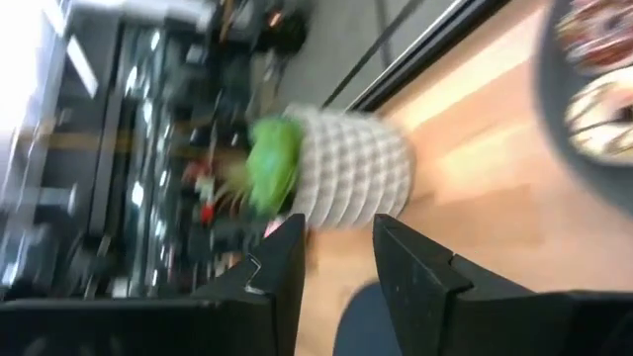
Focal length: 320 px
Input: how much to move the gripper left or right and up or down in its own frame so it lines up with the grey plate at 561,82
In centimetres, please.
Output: right: 13.9 cm, then up: 4.1 cm
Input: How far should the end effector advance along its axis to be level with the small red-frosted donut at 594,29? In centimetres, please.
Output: ~9.5 cm
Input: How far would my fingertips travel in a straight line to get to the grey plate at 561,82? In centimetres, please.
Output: ~17.9 cm
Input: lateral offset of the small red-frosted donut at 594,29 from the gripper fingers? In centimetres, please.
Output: right: 14.2 cm
